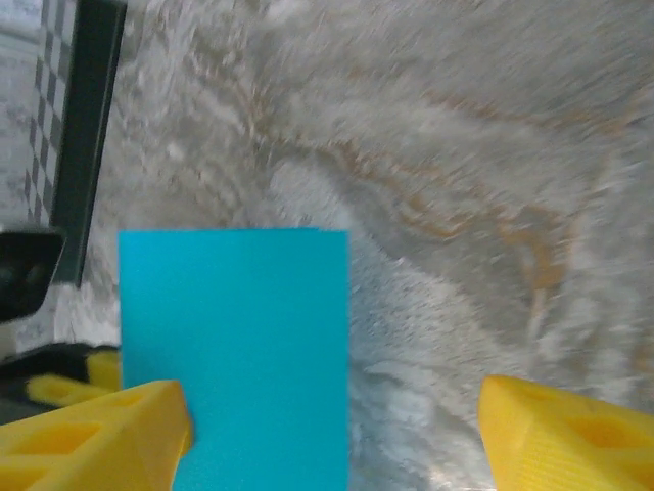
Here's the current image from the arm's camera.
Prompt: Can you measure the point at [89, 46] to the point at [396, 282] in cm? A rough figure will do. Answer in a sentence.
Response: A straight line from the point at [89, 46] to the point at [396, 282] would be 42 cm long.

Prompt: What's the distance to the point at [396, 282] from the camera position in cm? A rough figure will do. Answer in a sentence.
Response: From the lens, the point at [396, 282] is about 18 cm away.

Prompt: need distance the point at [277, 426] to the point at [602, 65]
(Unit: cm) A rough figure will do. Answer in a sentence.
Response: The distance of the point at [277, 426] from the point at [602, 65] is about 17 cm.

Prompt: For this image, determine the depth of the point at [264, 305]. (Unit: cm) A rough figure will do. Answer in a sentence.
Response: In this image, the depth of the point at [264, 305] is roughly 16 cm.

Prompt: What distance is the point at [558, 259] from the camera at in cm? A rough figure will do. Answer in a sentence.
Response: From where the picture was taken, the point at [558, 259] is about 14 cm away.

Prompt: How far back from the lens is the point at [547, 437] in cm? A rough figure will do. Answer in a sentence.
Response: The point at [547, 437] is at a depth of 7 cm.

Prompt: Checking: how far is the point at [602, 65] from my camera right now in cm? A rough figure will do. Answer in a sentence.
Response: Looking through the camera, the point at [602, 65] is about 13 cm away.

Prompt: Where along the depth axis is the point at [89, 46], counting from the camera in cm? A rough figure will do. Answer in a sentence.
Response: The point at [89, 46] lies at roughly 41 cm from the camera.

